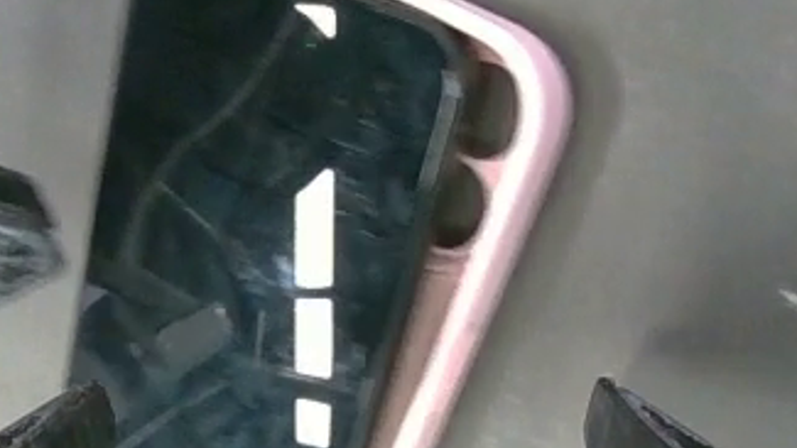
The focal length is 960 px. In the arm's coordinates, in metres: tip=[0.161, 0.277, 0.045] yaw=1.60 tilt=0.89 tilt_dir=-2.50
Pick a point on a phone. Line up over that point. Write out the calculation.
Phone: at (285, 99)
Going straight down, the gripper lands at: (438, 368)
Offset right in the image ≈ -0.025 m
Offset up in the image ≈ 0.047 m
Image right, in the arm's axes = (cos(yaw), sin(yaw)) = (cos(1.60), sin(1.60)) = (-0.029, 1.000)
Image up, in the arm's axes = (-sin(yaw), cos(yaw)) = (-1.000, -0.029)
Move = offset right × image right + offset up × image up = -0.025 × (-0.029, 1.000) + 0.047 × (-1.000, -0.029) = (-0.046, -0.026) m
Goal = tip + move = (0.161, 0.277) + (-0.046, -0.026) = (0.115, 0.251) m
Length of the move = √((-0.046)² + (-0.026)²) = 0.053 m
Lined up before moving (within 0.02 m)? 0.053 ≥ 0.02, so no
